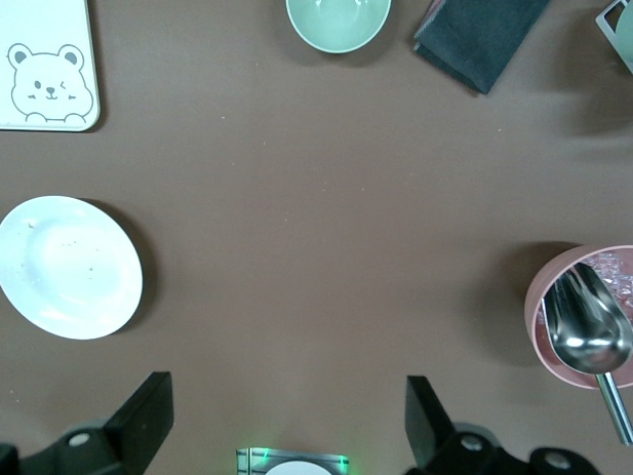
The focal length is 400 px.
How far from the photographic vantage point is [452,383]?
0.630 meters

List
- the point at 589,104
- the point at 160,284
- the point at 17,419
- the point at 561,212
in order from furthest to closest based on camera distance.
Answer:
1. the point at 17,419
2. the point at 160,284
3. the point at 561,212
4. the point at 589,104

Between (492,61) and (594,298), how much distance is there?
33.5cm

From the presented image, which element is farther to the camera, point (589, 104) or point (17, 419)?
point (17, 419)

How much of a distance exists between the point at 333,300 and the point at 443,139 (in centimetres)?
28.0

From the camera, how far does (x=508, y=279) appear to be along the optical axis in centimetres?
58.1

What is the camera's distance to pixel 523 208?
1.813 feet

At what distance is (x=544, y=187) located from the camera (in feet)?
1.783

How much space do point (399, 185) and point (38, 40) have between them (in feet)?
1.724

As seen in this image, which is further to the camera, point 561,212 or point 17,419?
point 17,419

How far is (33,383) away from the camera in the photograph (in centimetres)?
68.2

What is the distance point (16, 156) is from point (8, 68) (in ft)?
0.393

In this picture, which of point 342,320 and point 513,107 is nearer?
point 513,107

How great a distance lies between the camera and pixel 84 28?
0.523 m

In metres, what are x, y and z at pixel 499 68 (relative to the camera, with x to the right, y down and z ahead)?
(0.229, -0.213, 0.495)

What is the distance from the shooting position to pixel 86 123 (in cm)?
55.5

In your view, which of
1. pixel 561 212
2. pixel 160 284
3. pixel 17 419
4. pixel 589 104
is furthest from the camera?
pixel 17 419

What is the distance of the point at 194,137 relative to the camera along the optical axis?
1.822 feet

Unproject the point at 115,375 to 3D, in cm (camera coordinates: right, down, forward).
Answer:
(-34.0, 23.4, 66.7)

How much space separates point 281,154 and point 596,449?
0.696 m

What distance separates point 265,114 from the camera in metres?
0.541

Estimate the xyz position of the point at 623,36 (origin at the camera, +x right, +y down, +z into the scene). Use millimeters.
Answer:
(370, -243, 475)

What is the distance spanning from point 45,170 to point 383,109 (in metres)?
0.495
